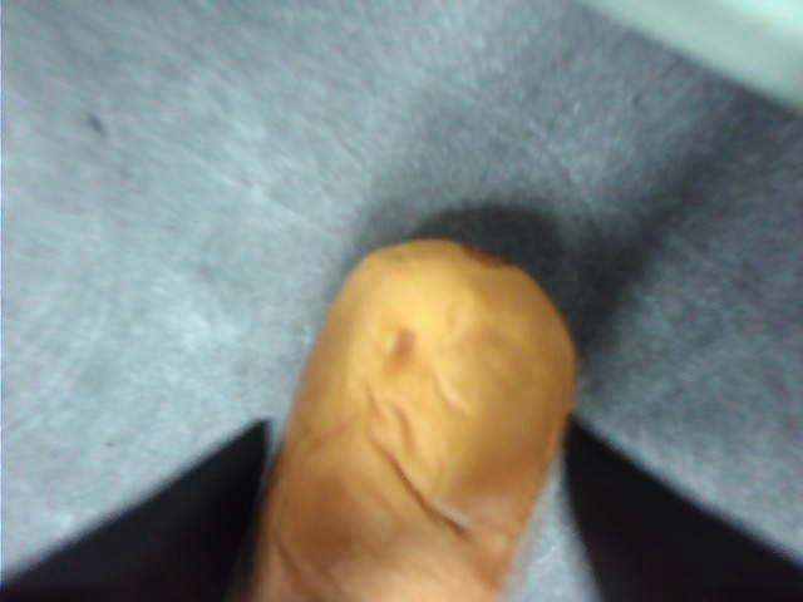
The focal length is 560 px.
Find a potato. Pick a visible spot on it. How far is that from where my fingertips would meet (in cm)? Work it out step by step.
Where the fingertips would meet: pixel (416, 434), depth ≈ 12.3 cm
Potato: pixel (436, 389), depth ≈ 8.5 cm
Ahead = object depth − fingertip depth = 8.5 − 12.3 = -3.8 cm
Right of the fingertips ≈ 0.3 cm
Down from the fingertips ≈ -1.6 cm
Total distance = √(ahead² + right² + down²) = √((-3.8)² + 0.3² + (-1.6)²) = 4.1 cm
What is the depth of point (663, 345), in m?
0.12
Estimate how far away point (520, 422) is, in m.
0.09
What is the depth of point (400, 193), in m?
0.12
